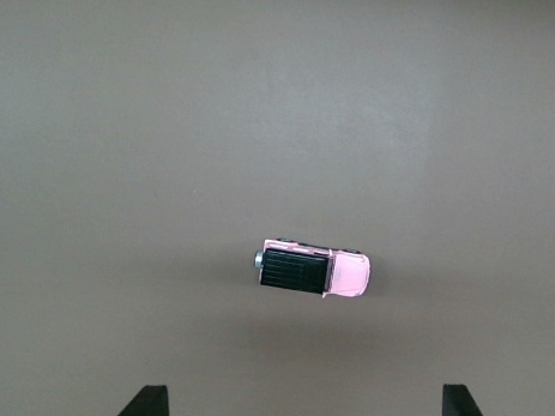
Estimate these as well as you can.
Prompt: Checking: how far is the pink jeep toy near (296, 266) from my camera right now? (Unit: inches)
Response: 20.1 in or so.

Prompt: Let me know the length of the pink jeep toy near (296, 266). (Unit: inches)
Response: About 5.1 in.

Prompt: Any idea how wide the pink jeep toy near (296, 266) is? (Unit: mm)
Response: About 51 mm across.

